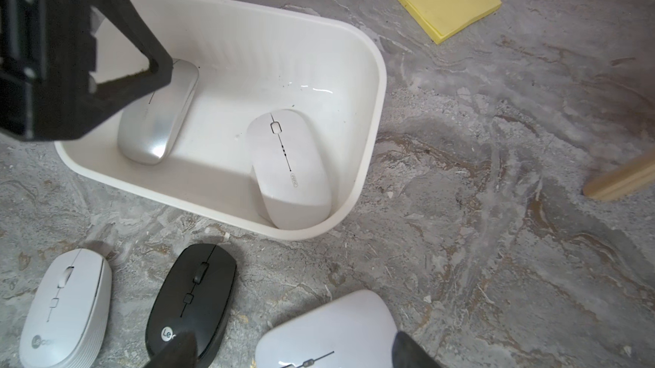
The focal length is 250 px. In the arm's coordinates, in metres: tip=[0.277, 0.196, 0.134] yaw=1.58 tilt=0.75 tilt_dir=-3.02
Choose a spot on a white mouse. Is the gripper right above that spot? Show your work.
White mouse: at (328, 346)
Going straight down, the gripper lands at: (309, 311)
Offset right in the picture ≈ 0.015 m
Offset up in the picture ≈ -0.021 m
Picture right, in the arm's axes = (cos(yaw), sin(yaw)) = (cos(1.58), sin(1.58)) = (-0.009, 1.000)
Picture up, in the arm's axes = (-sin(yaw), cos(yaw)) = (-1.000, -0.009)
Move = offset right × picture right + offset up × picture up = 0.015 × (-0.009, 1.000) + (-0.021) × (-1.000, -0.009) = (0.021, 0.015) m
Target = tip + move = (0.277, 0.196) + (0.021, 0.015) = (0.298, 0.211) m
Distance to move = √(0.021² + 0.015²) = 0.026 m
Lined up (within 0.02 m)? 0.026 ≥ 0.02, so no
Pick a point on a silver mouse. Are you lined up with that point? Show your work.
Silver mouse: at (159, 120)
Going straight down, the gripper lands at: (309, 311)
Offset right in the picture ≈ -0.143 m
Offset up in the picture ≈ 0.160 m
Picture right, in the arm's axes = (cos(yaw), sin(yaw)) = (cos(1.58), sin(1.58)) = (-0.009, 1.000)
Picture up, in the arm's axes = (-sin(yaw), cos(yaw)) = (-1.000, -0.009)
Move = offset right × picture right + offset up × picture up = -0.143 × (-0.009, 1.000) + 0.160 × (-1.000, -0.009) = (-0.159, -0.144) m
Target = tip + move = (0.277, 0.196) + (-0.159, -0.144) = (0.118, 0.052) m
Distance to move = √((-0.159)² + (-0.144)²) = 0.215 m
Lined up (within 0.02 m)? 0.215 ≥ 0.02, so no
